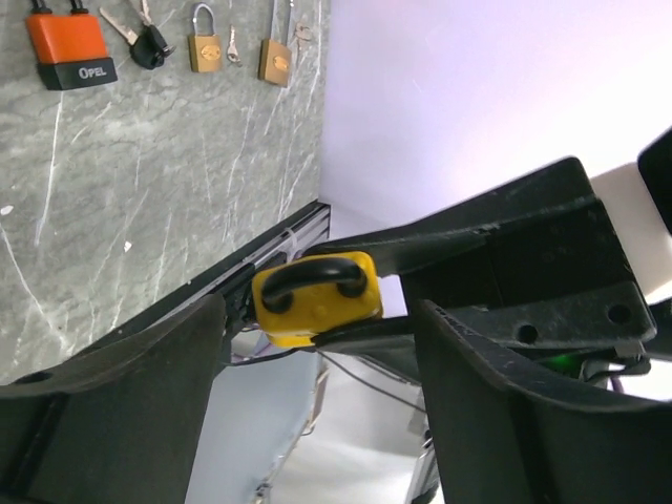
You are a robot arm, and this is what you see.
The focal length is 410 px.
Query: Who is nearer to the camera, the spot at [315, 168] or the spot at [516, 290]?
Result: the spot at [516, 290]
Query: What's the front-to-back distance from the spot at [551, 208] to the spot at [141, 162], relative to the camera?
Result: approx. 188 millimetres
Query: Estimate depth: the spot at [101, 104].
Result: approx. 308 millimetres
